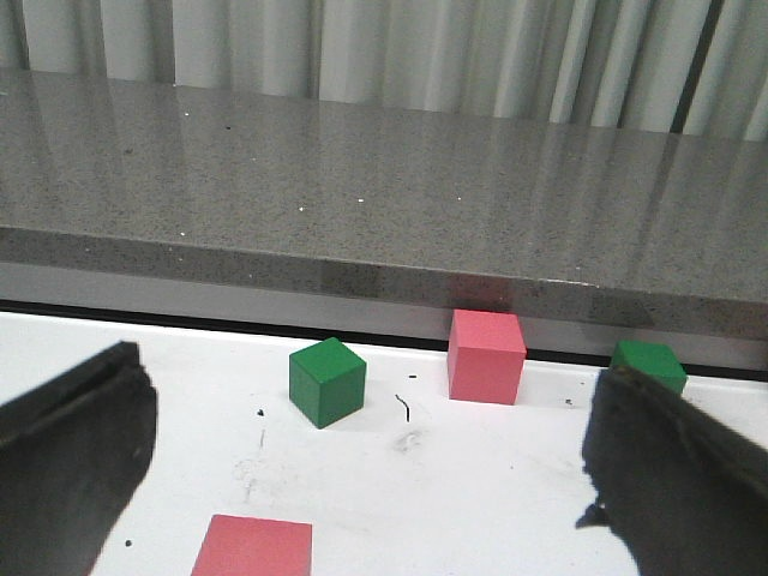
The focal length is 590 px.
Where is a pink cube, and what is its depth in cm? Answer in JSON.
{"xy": [486, 347], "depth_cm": 50.9}
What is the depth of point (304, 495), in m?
0.432
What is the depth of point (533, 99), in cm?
112.8
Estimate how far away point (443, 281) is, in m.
0.562
